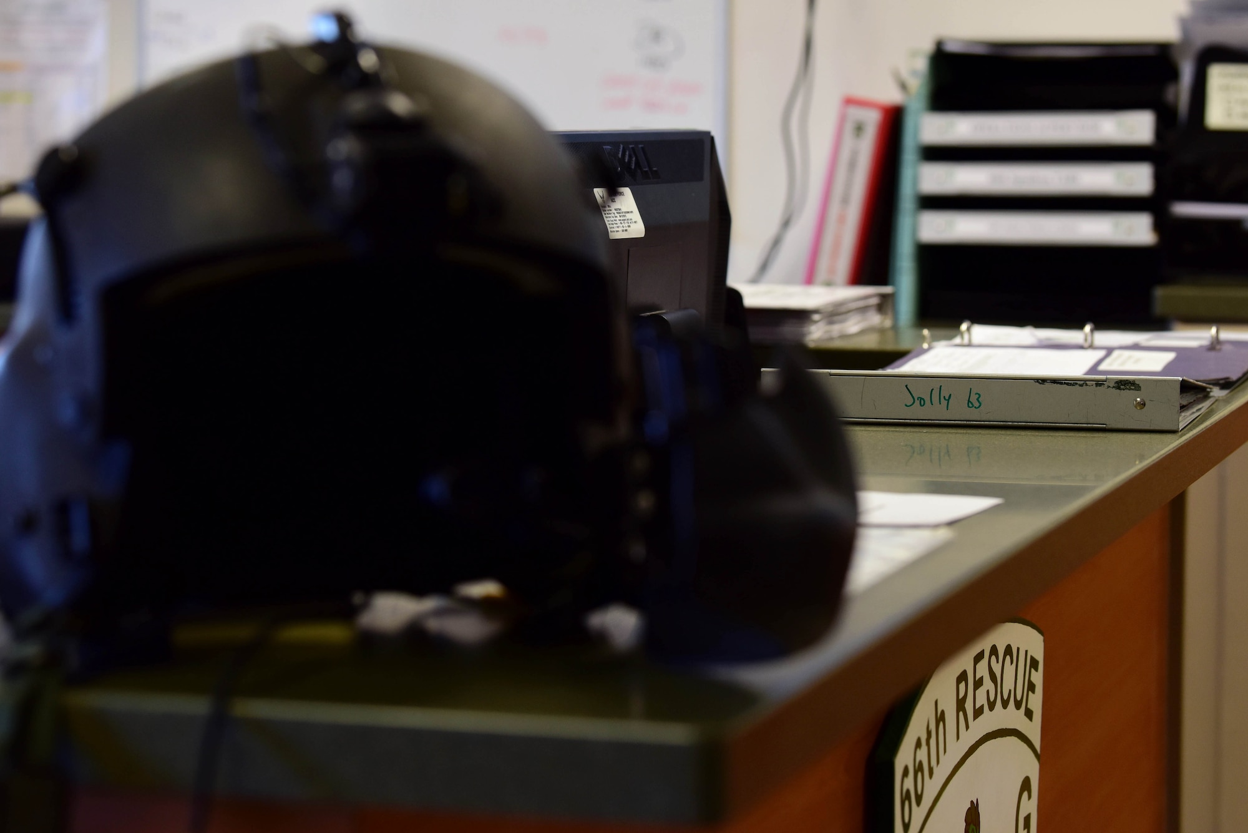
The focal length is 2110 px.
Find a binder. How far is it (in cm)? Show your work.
Position in the image: (1017, 400)
Edge pixels: (822, 385), (1208, 404)
Span in the image = √((1208 - 822)² + (404 - 385)²) = 386 px
Real span ≈ 26.0 cm
Distance from the camera = focal length · real span / span in the image = 2110 · 26.0 / 386 = 142.1 cm
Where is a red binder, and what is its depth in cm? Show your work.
Position in the image: (853, 192)
Edge pixels: (833, 282), (873, 102)
Span in the image = √((873 - 833)² + (282 - 102)²) = 184 px
Real span ≈ 22.8 cm
Distance from the camera = focal length · real span / span in the image = 2110 · 22.8 / 184 = 261.5 cm
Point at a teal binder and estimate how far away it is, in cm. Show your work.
Position in the image: (908, 211)
Edge pixels: (901, 326), (923, 71)
Span in the image = √((923 - 901)² + (326 - 71)²) = 256 px
Real span ≈ 31.2 cm
Distance from the camera = focal length · real span / span in the image = 2110 · 31.2 / 256 = 257.2 cm
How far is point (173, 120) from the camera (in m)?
0.913
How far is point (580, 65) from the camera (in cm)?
315.3
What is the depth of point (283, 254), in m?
0.885
